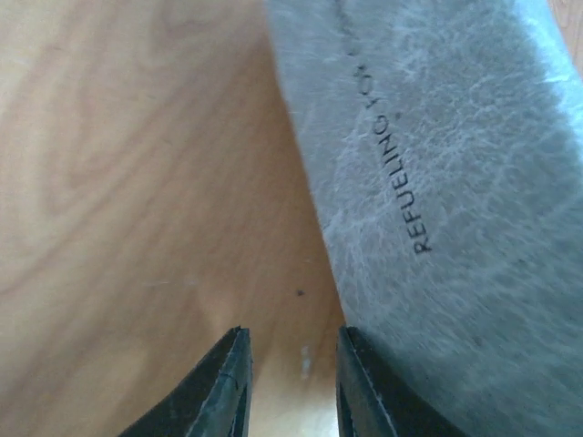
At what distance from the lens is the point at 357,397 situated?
0.234ft

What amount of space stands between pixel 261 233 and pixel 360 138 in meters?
0.049

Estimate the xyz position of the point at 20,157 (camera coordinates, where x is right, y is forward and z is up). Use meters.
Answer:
(-0.076, 0.100, 0.018)

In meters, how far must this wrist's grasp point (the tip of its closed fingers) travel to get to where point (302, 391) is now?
0.024

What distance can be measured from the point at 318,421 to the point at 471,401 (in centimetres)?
5.9

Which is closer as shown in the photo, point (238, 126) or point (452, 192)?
point (452, 192)

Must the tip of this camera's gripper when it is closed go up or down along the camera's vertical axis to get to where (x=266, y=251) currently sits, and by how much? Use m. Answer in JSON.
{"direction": "up", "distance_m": 0.024}

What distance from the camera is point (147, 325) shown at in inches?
3.93

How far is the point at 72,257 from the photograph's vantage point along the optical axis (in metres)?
0.098

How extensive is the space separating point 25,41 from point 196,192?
6.9 cm

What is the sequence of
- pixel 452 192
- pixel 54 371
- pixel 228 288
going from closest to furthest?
1. pixel 452 192
2. pixel 54 371
3. pixel 228 288

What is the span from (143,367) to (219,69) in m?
0.103

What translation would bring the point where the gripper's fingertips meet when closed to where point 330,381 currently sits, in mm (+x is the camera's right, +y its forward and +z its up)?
(12, 19, -17)

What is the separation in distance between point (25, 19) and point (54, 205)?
0.062 meters

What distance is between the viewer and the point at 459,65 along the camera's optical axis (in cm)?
6.4

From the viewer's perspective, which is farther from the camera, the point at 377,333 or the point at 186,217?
the point at 186,217

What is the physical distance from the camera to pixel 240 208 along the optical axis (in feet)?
0.391

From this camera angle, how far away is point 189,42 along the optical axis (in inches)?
5.10

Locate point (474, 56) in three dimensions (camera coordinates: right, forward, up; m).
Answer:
(0.033, 0.062, 0.029)

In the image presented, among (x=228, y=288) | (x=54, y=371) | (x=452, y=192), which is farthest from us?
(x=228, y=288)

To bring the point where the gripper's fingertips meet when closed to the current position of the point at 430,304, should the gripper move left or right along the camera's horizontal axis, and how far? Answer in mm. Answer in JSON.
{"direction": "right", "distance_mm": 27}

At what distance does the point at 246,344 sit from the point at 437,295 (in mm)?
50

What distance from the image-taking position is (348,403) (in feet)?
0.273

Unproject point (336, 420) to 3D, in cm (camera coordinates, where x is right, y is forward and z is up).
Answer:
(1.5, 11.1, -6.3)

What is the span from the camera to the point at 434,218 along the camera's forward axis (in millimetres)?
70

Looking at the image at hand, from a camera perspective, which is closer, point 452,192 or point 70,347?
point 452,192

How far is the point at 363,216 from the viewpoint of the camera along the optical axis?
8.7 cm
